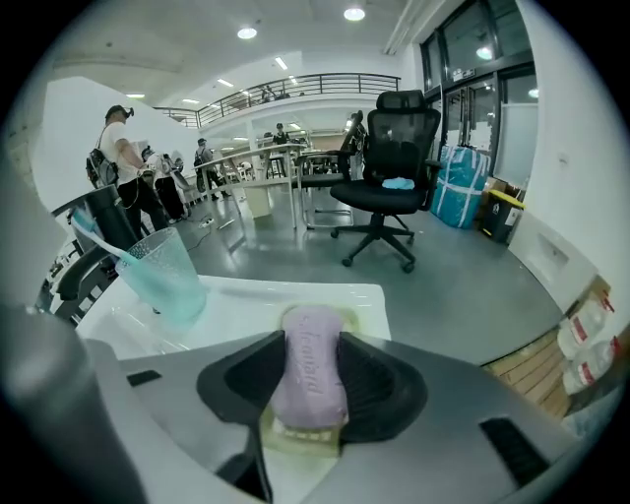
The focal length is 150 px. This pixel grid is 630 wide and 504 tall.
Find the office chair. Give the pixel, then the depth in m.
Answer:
[391,148], 0.807 m

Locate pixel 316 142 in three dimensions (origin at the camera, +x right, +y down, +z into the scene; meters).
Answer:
(0.071, -4.899, 5.403)

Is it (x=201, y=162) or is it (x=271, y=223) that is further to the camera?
(x=201, y=162)

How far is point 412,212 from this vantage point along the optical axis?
58.7cm

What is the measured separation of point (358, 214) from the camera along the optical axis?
5.315ft

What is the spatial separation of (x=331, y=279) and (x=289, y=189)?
2.790ft

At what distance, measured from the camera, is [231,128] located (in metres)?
3.495

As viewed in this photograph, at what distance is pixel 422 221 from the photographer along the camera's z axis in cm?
143.3

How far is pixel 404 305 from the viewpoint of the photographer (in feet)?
2.223

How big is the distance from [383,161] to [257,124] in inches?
200.26

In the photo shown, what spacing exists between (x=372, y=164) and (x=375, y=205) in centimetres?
54.8

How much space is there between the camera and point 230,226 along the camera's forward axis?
1.606 m

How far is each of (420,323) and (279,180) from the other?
1.575m

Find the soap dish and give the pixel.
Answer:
[355, 318]

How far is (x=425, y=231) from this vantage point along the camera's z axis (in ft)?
4.112

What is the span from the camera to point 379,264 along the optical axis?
3.062ft

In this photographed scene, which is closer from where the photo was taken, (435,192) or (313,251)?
(313,251)

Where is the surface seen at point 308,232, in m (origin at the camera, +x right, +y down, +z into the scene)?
(-0.056, -0.223, 1.328)
